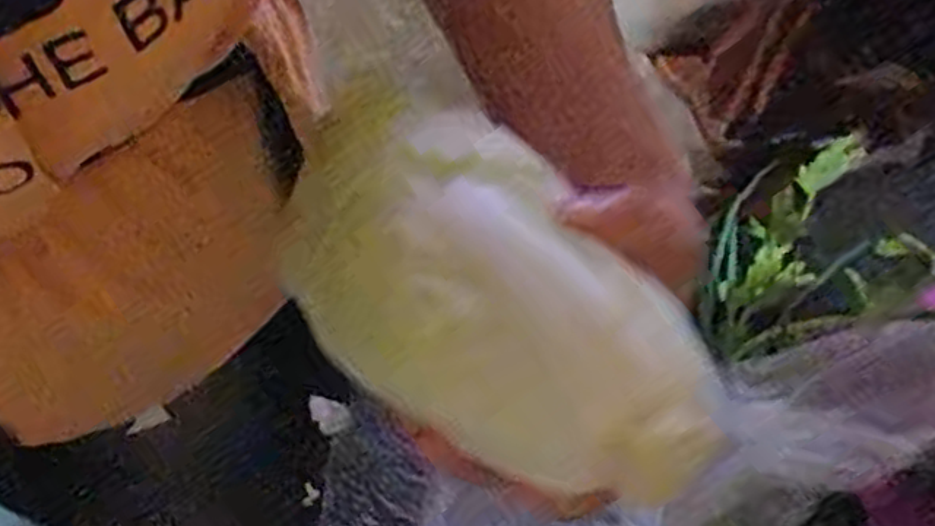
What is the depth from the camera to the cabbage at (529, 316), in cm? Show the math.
Edge pixels: (306, 151), (713, 456)
Actual size parallel to the image plane ≈ 16.5 cm
Size in the image = √((713 − 306)² + (456 − 151)²) = 509 px
Focal length ≈ 900 px
Distance = focal length × actual size ÷ size in the image = 900 × 16.5 ÷ 509 = 29.2 cm
